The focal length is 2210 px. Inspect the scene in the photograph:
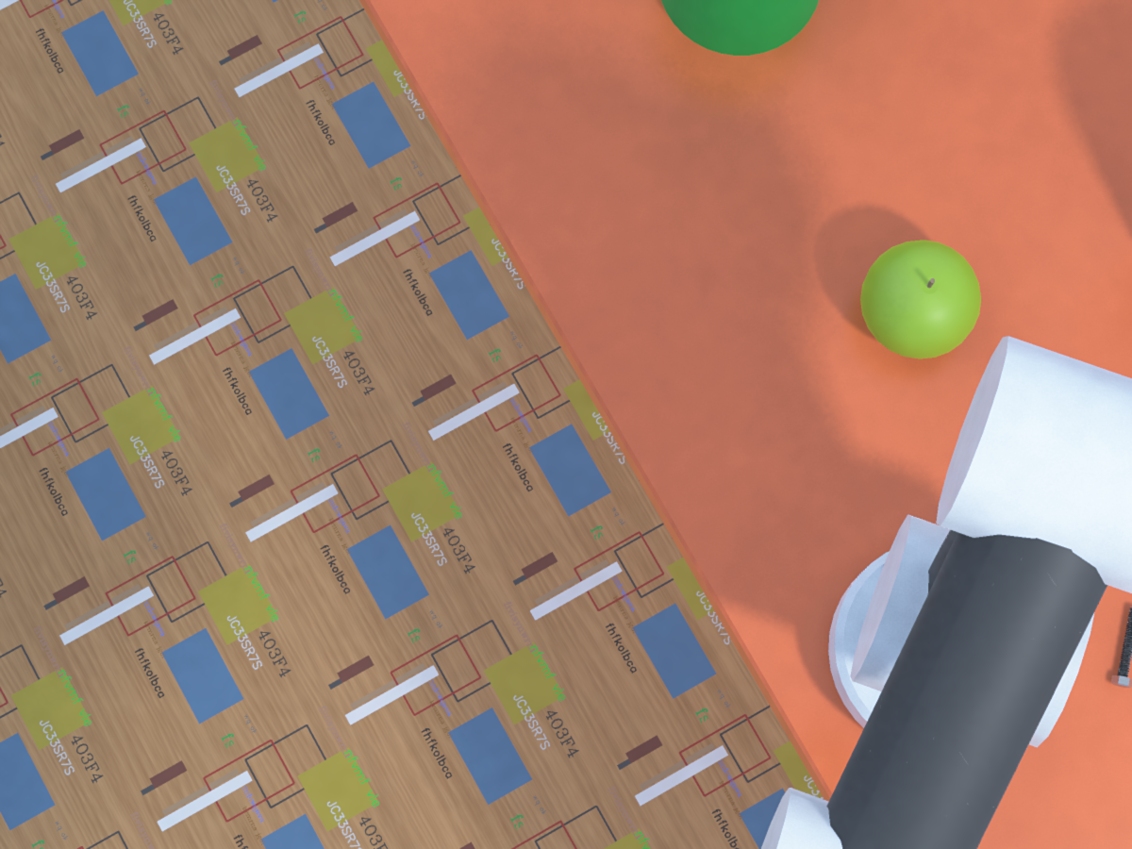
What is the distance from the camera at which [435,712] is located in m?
1.761

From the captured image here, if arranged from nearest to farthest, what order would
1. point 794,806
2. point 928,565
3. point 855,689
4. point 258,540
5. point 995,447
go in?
point 995,447 → point 794,806 → point 928,565 → point 855,689 → point 258,540

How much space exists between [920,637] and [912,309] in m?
0.264

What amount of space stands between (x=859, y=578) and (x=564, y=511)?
0.686 metres

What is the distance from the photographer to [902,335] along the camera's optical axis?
3.720 feet

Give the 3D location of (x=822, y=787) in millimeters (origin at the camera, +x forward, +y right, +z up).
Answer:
(1142, 132, -188)

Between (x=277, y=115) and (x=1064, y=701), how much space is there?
41.41 inches

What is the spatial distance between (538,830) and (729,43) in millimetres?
769

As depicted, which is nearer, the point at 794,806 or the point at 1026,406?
the point at 1026,406

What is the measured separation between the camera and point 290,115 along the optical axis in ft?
6.090

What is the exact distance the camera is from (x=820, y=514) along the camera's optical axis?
1.161 meters

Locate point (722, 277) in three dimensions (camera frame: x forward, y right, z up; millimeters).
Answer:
(1186, 84, 79)

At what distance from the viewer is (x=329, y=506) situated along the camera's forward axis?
5.882 ft

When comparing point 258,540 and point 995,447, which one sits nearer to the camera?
point 995,447

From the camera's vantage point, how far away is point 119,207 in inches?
72.49

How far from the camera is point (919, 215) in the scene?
1192 mm

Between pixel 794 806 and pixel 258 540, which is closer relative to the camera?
pixel 794 806

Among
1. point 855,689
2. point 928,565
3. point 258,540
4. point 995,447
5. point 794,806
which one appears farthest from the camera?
point 258,540

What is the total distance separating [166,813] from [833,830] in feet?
3.076

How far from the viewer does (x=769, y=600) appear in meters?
1.153

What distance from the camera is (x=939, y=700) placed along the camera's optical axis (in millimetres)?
896

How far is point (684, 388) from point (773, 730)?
0.648 m

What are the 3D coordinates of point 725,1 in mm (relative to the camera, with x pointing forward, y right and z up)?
(1138, 82, 218)
